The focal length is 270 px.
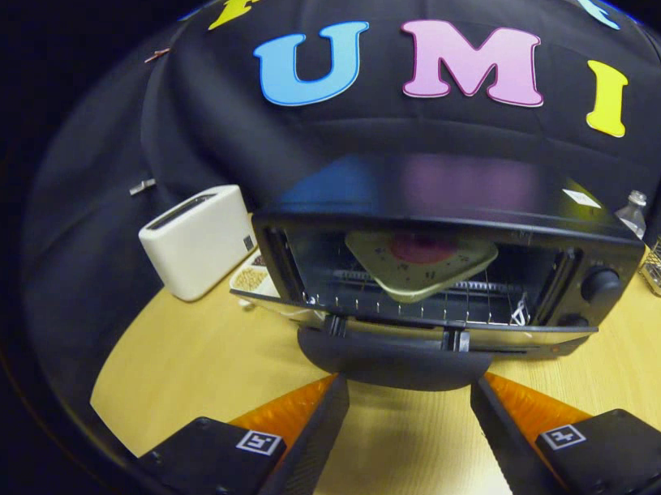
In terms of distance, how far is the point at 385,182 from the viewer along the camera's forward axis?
0.214 metres

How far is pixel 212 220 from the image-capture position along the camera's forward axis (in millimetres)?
456

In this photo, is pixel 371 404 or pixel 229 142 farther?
pixel 229 142

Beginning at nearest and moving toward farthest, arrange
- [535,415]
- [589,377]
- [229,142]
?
1. [535,415]
2. [589,377]
3. [229,142]

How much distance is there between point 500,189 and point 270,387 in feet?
1.046

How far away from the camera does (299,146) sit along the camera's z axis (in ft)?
2.354

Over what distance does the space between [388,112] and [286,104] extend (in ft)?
0.955

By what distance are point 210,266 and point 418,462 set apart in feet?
1.513

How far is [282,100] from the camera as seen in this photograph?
0.650 m

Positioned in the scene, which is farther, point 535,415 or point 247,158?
point 247,158

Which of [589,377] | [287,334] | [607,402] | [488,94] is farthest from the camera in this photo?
[488,94]

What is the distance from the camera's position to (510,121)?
0.506 meters

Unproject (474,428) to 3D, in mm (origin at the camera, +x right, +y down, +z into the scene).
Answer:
(114, 185, 156)

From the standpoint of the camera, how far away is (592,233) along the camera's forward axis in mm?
102

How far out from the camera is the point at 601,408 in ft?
0.341

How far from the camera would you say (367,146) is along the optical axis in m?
0.670

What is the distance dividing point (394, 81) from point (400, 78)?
18mm

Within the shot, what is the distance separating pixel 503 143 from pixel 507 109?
11.7 centimetres

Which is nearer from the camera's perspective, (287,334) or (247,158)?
(287,334)

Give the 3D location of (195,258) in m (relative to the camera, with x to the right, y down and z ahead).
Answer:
(-0.245, 0.014, 0.433)

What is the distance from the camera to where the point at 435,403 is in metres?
0.194

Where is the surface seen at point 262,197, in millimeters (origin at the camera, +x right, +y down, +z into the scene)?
(-229, -186, 838)

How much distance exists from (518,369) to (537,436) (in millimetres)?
203
